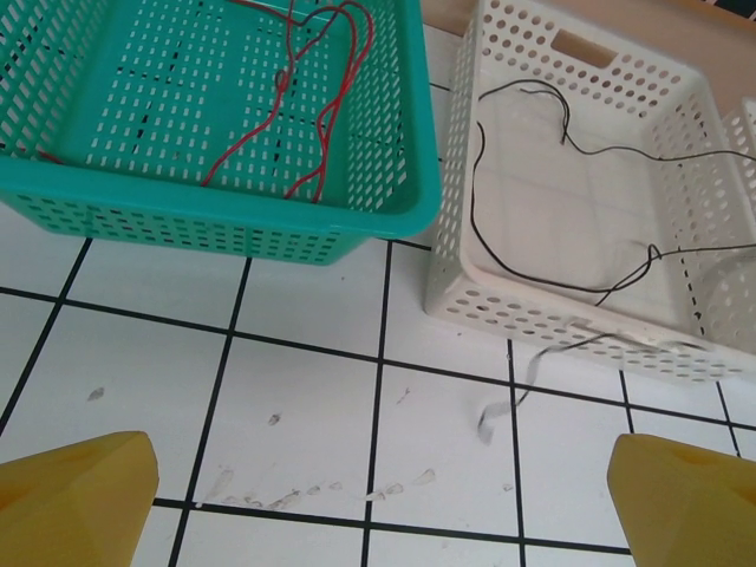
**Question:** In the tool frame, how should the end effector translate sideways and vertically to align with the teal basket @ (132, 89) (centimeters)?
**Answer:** 19.0cm to the left; 5.0cm up

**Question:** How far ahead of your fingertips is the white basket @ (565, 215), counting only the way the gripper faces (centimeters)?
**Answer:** 34.8cm

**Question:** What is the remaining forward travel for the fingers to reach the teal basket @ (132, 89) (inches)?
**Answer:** 12.5in

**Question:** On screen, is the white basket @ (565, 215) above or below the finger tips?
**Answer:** above

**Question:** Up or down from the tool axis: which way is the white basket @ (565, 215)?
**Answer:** down

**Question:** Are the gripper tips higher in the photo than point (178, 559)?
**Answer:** yes

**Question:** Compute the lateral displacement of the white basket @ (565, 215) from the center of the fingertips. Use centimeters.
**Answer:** 17.2cm to the right

